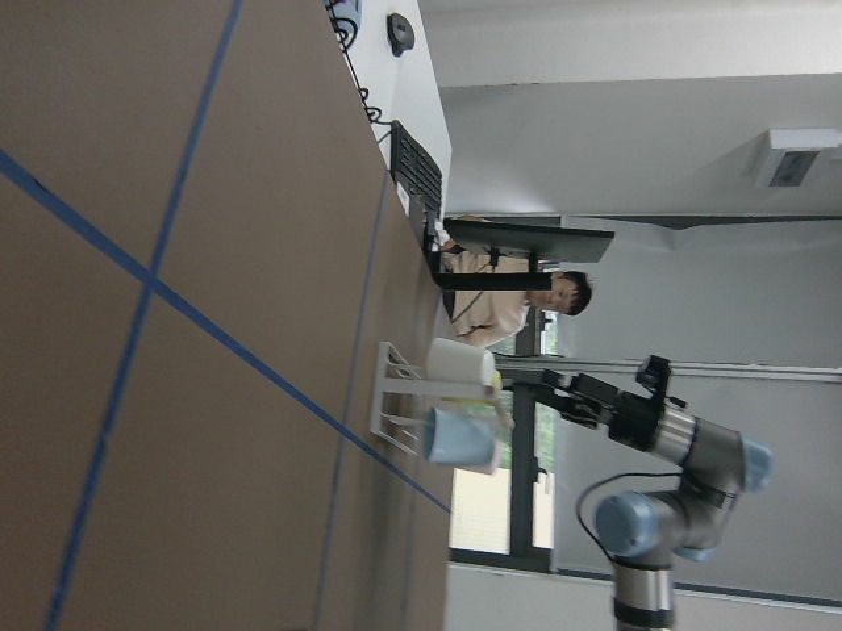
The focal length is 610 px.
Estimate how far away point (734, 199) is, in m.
2.869
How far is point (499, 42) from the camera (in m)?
2.435
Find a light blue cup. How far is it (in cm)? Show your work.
Location: (457, 439)
Endpoints: (455, 466), (464, 415)
Apparent span = √((464 − 455)² + (466 − 415)²) = 52 px
Actual span ≈ 7.2 cm
Depth = focal length × actual span / apparent span = 610 × 7.2 / 52 = 84.5 cm
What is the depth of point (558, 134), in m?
2.594
